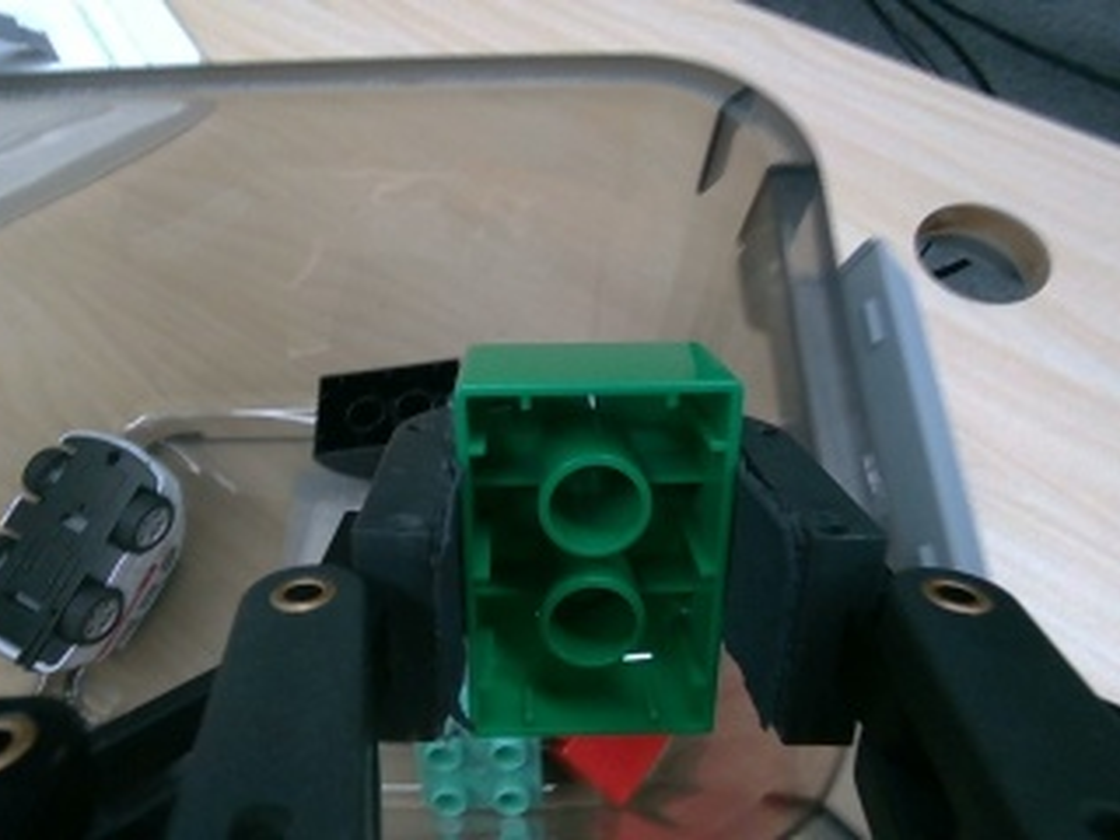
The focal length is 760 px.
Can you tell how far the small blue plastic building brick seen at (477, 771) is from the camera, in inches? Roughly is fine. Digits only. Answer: 8
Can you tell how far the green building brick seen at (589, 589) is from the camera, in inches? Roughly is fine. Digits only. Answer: 4
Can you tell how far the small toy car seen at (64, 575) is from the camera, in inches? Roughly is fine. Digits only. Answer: 8
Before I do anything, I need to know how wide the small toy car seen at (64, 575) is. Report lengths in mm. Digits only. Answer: 47
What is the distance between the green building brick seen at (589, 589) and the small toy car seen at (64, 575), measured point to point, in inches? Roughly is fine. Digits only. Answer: 7
